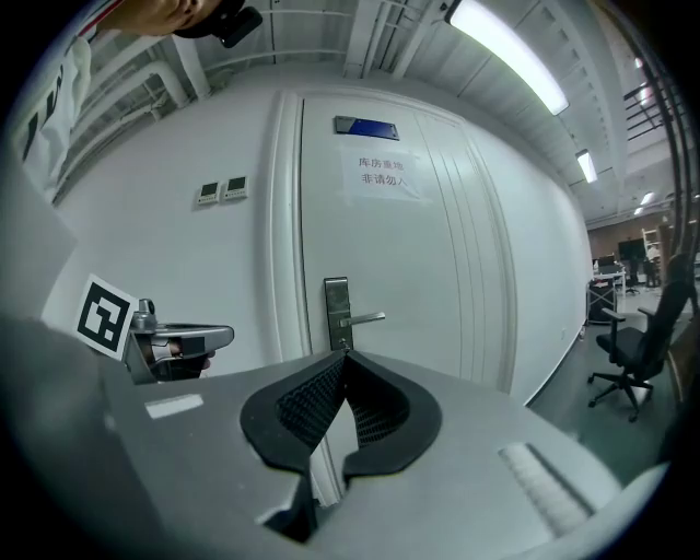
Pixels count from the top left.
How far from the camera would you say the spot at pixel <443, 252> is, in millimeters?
567 millimeters
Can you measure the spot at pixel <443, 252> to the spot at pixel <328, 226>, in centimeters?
42.7 centimeters
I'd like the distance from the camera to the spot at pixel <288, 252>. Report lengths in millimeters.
468 millimeters
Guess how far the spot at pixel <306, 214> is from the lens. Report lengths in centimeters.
49.3 centimeters
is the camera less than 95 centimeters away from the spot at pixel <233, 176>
yes
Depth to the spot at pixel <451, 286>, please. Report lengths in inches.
22.1 inches
